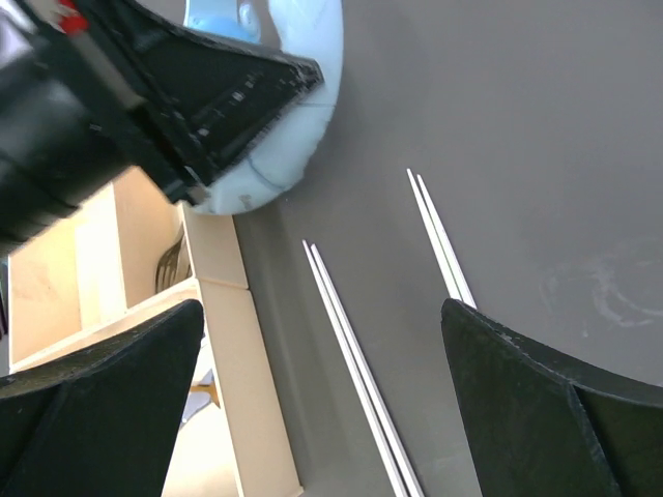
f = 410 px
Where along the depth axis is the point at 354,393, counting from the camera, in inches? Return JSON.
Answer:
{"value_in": 12.0}
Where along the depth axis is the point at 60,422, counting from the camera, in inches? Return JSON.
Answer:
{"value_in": 2.8}
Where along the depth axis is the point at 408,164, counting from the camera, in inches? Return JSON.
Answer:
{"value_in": 12.8}
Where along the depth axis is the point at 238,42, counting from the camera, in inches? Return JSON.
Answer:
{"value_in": 7.3}
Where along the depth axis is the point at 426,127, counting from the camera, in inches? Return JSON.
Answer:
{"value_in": 12.8}
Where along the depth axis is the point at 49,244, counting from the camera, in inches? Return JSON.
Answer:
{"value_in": 17.7}
